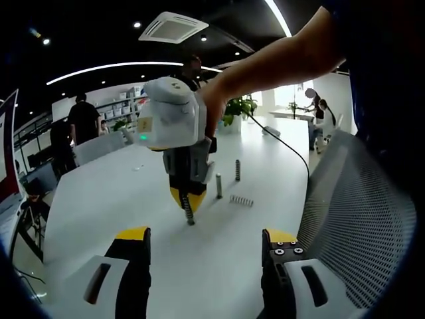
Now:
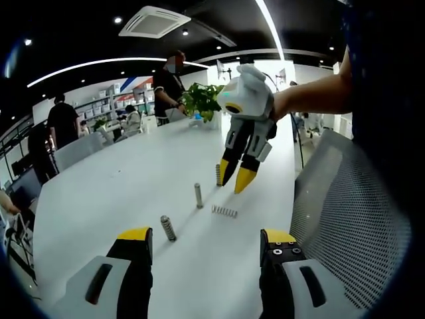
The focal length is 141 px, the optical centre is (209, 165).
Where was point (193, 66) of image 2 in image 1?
[211, 71]
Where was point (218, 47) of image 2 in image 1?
[237, 53]
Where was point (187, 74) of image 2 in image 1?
[208, 79]
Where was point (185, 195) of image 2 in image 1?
hidden
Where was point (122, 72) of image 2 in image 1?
[142, 76]
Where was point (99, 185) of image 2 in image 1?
[121, 177]
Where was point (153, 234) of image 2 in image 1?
[173, 219]
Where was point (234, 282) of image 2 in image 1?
[246, 265]
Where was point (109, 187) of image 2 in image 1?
[131, 178]
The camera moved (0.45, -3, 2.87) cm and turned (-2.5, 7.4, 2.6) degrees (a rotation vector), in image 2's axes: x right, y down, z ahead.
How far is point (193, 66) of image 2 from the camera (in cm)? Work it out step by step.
Match in image 1: (211, 71)
Lens distortion: too large to triangulate
Depth by eye ≈ 498.4 cm
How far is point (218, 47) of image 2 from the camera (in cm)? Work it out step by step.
Match in image 1: (237, 53)
Lens distortion: too large to triangulate
Depth by eye ≈ 362.0 cm
